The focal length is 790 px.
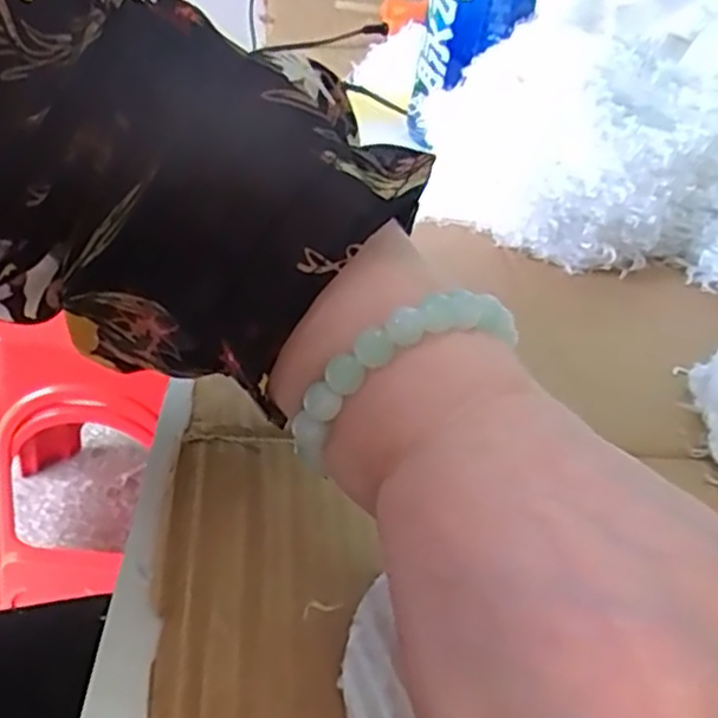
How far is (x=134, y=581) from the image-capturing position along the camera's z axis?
0.241 m

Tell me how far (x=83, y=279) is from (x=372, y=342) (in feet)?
0.335

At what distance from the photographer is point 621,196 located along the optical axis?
0.419 metres

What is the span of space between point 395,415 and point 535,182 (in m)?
0.273

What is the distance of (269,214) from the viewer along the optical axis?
216mm

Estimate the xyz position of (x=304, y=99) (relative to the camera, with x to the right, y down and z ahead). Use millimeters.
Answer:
(-16, -77, 231)

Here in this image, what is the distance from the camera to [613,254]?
425mm

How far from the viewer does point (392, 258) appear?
21.3 centimetres

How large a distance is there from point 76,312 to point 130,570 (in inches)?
3.34

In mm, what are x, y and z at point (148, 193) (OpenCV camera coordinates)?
(-60, -47, 218)

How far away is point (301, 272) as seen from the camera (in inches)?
8.18

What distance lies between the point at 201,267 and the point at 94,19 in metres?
0.077

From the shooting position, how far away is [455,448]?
0.591 feet

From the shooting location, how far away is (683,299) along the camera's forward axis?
432mm

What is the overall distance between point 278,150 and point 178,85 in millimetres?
35

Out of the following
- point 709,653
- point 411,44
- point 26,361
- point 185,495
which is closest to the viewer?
point 709,653

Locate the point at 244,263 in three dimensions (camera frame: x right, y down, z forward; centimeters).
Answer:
(-3.2, -2.6, 21.2)

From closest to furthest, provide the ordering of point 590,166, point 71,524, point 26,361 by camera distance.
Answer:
point 590,166, point 26,361, point 71,524

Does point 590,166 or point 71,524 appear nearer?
point 590,166

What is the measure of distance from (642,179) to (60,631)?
0.425 m

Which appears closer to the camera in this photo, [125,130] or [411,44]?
[125,130]

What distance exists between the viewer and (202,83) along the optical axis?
22.7cm

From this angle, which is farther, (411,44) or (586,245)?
(411,44)
